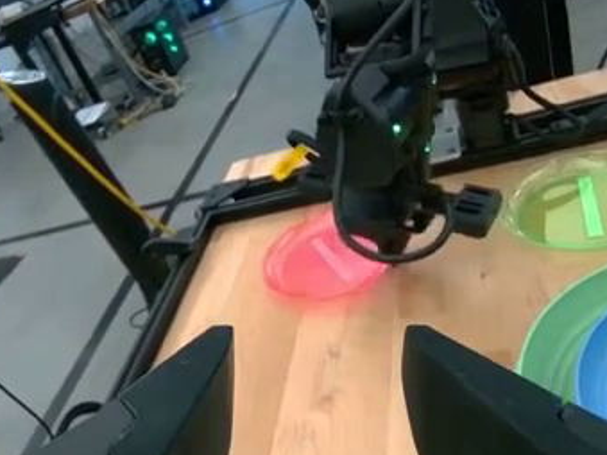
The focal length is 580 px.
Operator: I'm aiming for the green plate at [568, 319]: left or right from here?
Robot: right
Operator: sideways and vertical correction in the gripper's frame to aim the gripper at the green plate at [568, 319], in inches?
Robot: right 8.0 in, then down 4.9 in
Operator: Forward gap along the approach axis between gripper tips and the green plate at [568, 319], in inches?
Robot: 10.9 in
